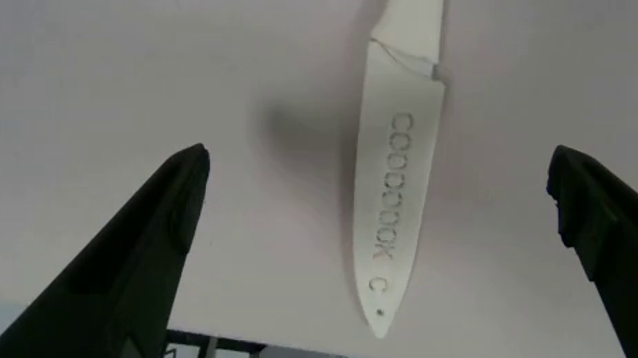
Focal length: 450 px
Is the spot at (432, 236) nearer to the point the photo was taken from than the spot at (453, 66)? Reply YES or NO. NO
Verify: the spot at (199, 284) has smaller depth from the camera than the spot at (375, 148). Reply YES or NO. NO
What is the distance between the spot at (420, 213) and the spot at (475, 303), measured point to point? 47mm
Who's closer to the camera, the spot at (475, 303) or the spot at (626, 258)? The spot at (626, 258)
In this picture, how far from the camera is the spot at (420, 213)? 154mm
